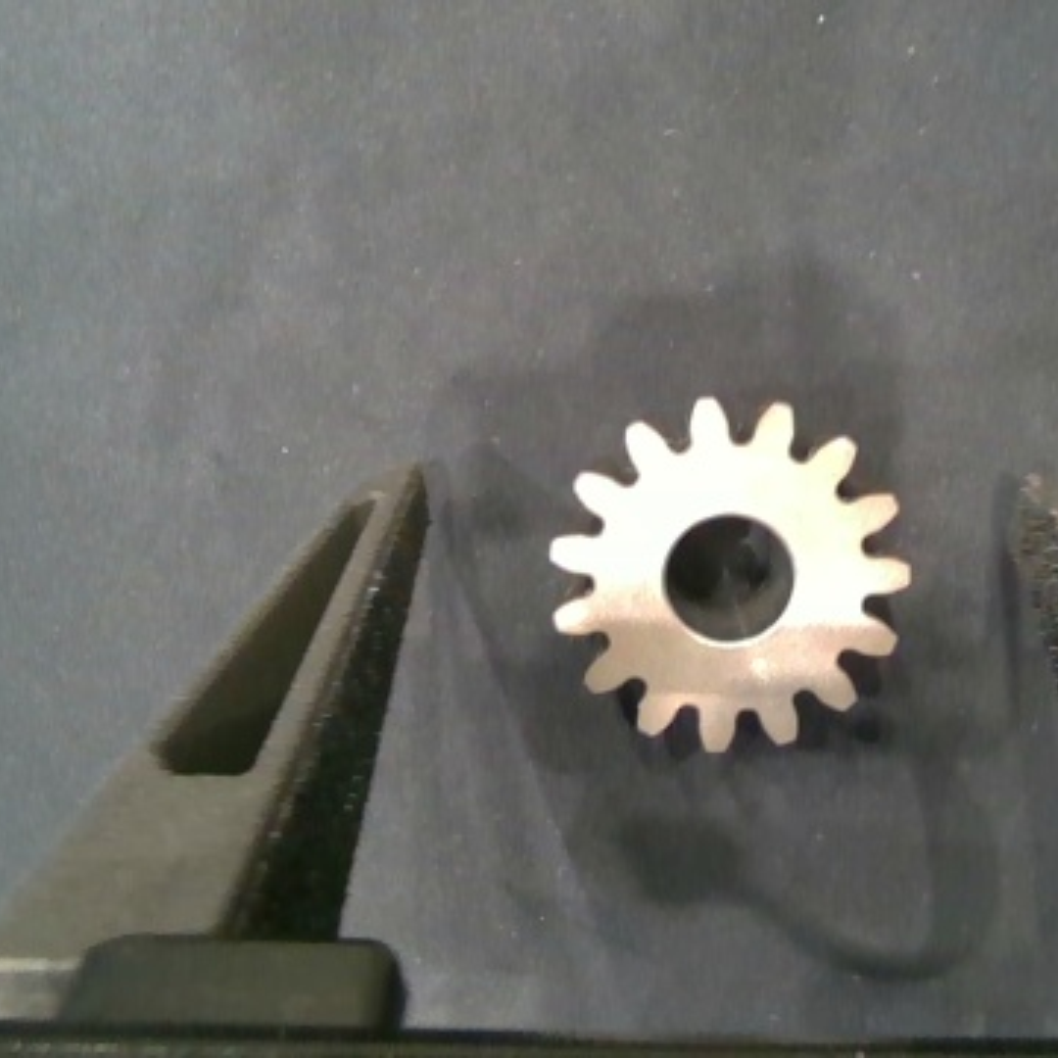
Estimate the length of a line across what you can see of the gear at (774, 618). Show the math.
True size ~ 3.8 cm
Edges: (635, 480), (854, 698)
Apparent size = sqrt((854 - 635)**2 + (698 - 480)**2) = 309 px
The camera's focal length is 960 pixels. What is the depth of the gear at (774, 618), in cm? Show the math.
Depth = focal length * true size / apparent size = 960 * 3.8 / 309 = 11.8 cm
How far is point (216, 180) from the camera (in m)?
0.129
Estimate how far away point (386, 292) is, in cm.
13.1
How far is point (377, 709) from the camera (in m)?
0.101
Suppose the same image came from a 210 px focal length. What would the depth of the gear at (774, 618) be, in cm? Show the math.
Depth = focal length * true size / apparent size = 210 * 3.8 / 309 = 2.6 cm
